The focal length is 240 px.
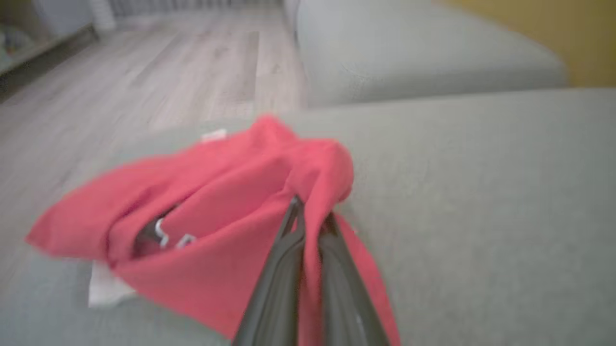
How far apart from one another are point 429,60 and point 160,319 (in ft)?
1.956

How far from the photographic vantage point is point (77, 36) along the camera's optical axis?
211.9 cm

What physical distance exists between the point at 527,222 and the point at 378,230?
11.3 centimetres

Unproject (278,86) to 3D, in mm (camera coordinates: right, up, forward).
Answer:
(-153, 499, 1205)

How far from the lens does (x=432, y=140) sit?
0.246 metres

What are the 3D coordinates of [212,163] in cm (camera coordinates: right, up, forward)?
(-7.6, 1.6, 18.8)

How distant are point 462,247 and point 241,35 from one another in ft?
7.192

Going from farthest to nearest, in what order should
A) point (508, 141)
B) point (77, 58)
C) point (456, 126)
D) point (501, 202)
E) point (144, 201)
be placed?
point (77, 58)
point (456, 126)
point (508, 141)
point (501, 202)
point (144, 201)

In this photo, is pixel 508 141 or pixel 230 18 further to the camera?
pixel 230 18

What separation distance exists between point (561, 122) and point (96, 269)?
48.2cm

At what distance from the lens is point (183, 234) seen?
0.488 feet

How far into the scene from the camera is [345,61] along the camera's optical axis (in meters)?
0.528

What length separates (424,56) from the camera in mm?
491

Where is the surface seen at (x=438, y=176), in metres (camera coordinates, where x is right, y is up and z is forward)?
(0.116, 0.006, 0.207)

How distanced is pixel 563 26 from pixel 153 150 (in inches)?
37.57

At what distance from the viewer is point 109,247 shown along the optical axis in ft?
0.467

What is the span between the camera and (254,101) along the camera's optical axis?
1107 millimetres

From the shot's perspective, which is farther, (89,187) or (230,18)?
(230,18)

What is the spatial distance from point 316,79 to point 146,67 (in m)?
1.373

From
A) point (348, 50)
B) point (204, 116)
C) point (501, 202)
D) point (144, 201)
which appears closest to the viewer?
point (144, 201)

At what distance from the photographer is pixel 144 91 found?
4.038ft

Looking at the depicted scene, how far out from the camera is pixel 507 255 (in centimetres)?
15.5

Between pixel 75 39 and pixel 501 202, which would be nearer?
pixel 501 202
